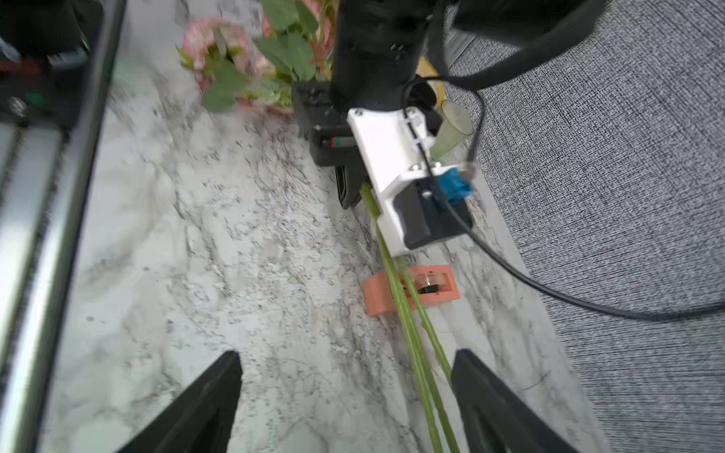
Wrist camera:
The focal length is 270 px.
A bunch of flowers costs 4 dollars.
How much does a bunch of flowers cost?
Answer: A bunch of flowers costs 4 dollars.
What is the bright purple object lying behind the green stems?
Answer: It's orange, not purple.
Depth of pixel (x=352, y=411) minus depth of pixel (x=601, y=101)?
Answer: -24 centimetres
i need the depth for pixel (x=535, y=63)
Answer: 13 centimetres
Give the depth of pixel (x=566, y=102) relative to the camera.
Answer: 58 centimetres
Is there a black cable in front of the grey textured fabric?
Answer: Yes, a black cable runs across in front of the grey fabric.
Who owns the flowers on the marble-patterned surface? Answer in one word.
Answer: Unknown
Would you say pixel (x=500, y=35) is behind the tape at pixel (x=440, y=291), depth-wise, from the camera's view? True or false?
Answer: false
